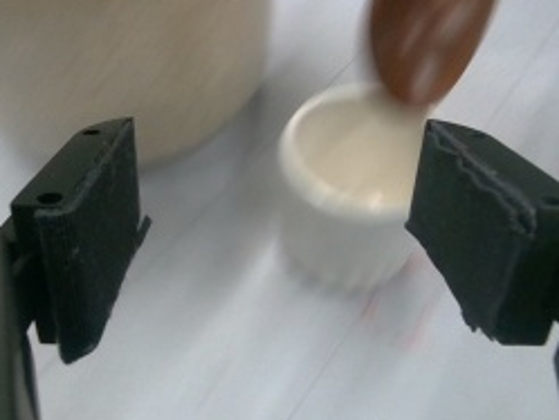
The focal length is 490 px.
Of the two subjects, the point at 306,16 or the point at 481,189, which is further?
the point at 306,16

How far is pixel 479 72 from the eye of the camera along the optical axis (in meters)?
0.307

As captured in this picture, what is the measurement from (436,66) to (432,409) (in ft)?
0.449

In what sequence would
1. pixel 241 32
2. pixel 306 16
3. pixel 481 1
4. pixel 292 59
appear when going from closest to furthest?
pixel 481 1
pixel 241 32
pixel 292 59
pixel 306 16

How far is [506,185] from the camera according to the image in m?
0.084

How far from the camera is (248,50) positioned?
0.239 meters

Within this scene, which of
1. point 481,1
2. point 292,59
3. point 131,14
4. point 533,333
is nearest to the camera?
point 533,333

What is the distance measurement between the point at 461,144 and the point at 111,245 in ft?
0.233

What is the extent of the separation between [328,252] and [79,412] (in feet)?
0.397

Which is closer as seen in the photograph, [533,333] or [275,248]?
[533,333]

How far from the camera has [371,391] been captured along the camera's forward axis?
200 millimetres

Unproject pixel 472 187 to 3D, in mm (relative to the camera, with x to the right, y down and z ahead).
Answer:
(35, -4, 92)

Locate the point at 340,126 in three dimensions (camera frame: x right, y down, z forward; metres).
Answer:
(0.026, -0.036, 0.211)

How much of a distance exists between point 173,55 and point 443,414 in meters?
0.180

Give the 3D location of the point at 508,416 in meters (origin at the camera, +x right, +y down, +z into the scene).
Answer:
(0.089, 0.080, 0.197)

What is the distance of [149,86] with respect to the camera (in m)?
0.205

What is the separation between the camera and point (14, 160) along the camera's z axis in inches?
10.16

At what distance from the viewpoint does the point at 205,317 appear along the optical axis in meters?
0.215

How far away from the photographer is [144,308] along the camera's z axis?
216 millimetres

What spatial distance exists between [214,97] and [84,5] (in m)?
0.088

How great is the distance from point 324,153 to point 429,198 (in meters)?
0.104

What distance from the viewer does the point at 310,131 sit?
0.198m

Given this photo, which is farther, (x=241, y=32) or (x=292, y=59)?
(x=292, y=59)
